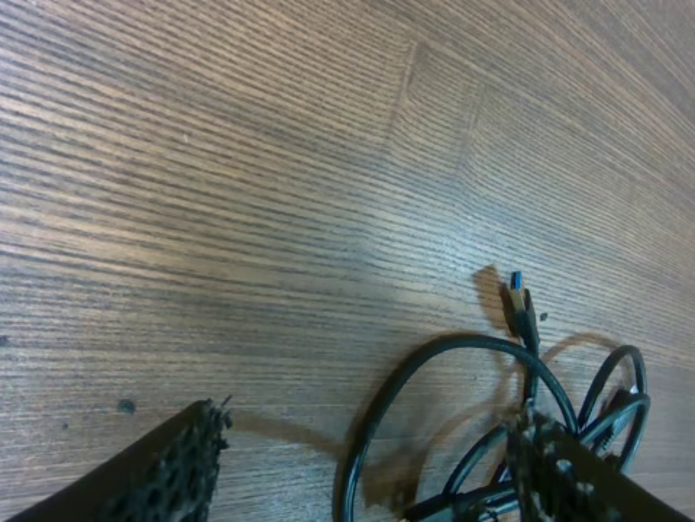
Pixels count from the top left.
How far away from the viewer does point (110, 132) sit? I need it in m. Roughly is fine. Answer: approx. 0.12 metres
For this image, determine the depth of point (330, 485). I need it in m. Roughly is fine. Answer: approx. 0.18 metres
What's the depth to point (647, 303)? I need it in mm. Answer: approx. 286 millimetres
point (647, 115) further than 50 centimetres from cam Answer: no
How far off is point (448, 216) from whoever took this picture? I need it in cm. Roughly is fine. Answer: approx. 19 centimetres
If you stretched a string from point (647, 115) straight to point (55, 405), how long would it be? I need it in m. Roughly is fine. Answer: approx. 0.30 metres
